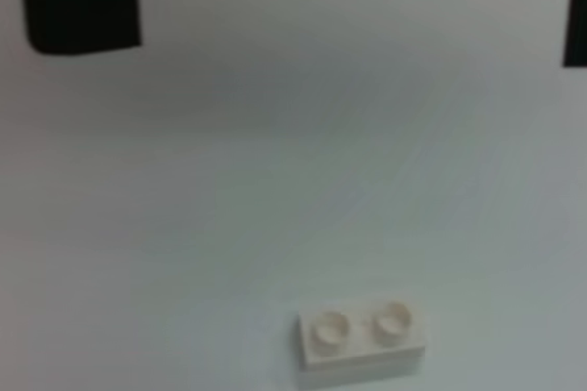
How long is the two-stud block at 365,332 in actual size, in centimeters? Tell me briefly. Somewhere around 3.1 cm.
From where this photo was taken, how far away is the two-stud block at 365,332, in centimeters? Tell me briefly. Estimated at 20.6 cm.
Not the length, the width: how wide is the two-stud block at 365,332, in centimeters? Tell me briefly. Probably around 1.6 cm.
